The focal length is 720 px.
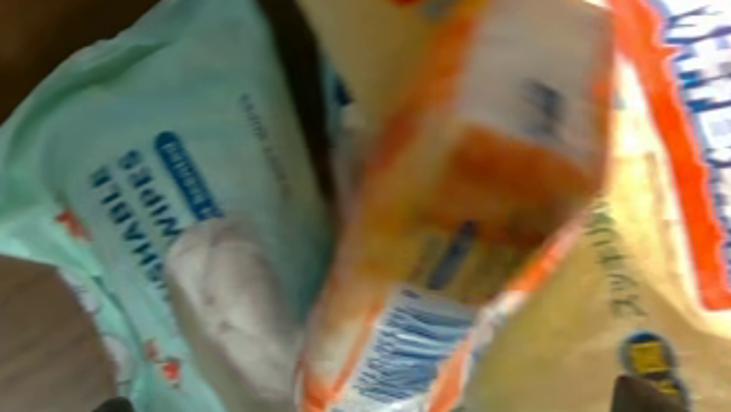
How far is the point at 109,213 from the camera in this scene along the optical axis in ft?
0.409

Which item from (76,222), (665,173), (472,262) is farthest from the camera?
(665,173)

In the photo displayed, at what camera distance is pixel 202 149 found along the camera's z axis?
0.425 feet

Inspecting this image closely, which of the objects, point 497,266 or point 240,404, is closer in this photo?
point 497,266

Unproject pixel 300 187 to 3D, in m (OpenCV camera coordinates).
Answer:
(-0.013, -0.004, 0.138)

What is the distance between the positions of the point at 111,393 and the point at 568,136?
0.397ft

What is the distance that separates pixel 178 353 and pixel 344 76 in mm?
58

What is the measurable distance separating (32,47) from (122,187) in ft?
0.149

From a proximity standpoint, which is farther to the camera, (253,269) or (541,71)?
(253,269)

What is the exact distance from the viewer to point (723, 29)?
0.140 m

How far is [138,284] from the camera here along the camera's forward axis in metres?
0.127

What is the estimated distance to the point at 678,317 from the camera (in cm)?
17.0

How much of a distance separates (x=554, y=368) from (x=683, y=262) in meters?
0.039

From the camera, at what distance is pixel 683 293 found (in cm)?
16.9

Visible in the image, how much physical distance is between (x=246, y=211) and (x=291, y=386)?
0.108ft

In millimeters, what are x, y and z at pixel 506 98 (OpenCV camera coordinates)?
(19, -14, 96)

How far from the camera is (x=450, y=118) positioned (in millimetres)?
92

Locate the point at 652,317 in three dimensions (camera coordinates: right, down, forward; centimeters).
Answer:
(6.7, 2.6, 16.9)

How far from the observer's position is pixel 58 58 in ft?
0.487

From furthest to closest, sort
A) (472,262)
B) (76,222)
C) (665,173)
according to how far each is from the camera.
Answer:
(665,173) → (76,222) → (472,262)

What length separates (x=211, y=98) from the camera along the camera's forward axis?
13.2 centimetres

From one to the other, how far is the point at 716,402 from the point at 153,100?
140mm

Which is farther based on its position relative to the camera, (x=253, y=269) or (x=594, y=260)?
(x=594, y=260)
